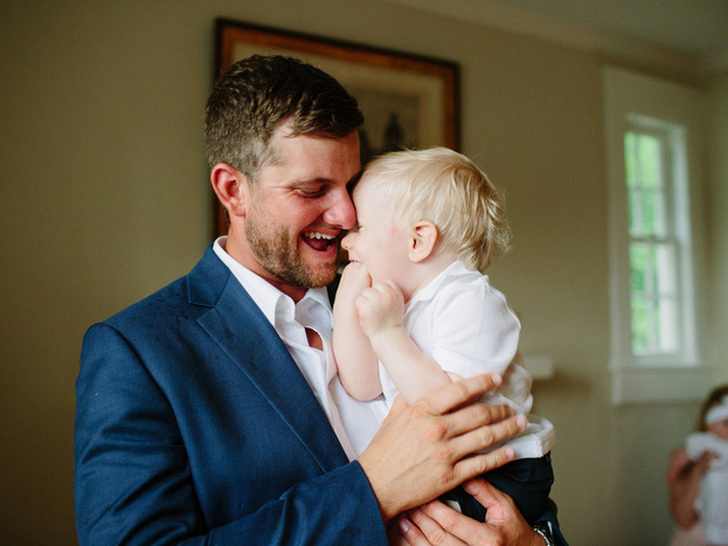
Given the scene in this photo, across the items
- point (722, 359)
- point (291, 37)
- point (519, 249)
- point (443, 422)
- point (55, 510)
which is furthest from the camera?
point (722, 359)

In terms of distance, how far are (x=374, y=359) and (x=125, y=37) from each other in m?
2.22

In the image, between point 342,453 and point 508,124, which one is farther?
point 508,124

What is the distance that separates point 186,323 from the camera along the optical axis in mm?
1272

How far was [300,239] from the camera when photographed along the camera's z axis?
1455 mm

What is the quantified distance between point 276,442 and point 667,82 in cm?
440

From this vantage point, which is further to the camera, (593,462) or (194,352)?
(593,462)

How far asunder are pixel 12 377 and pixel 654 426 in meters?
3.85

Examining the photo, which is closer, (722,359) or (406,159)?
(406,159)

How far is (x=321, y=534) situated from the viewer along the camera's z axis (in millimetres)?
1049

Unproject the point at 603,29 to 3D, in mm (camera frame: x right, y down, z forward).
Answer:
(1603, -1627, 4210)

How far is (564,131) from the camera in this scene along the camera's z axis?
4090 millimetres

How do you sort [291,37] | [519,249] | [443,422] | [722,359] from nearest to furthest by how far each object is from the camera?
[443,422], [291,37], [519,249], [722,359]

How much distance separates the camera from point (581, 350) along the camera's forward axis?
4004 millimetres

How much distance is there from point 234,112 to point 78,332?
1.63m

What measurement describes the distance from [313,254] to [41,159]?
1762 millimetres

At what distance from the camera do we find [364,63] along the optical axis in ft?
11.1

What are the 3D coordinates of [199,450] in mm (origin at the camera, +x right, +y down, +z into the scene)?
(-292, 315, 1117)

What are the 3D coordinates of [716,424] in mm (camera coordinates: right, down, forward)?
(2206, 950, 3931)

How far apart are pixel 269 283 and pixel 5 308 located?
5.48 feet

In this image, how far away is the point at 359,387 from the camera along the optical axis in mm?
1371

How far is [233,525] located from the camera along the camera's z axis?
104 centimetres

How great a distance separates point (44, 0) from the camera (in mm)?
2689
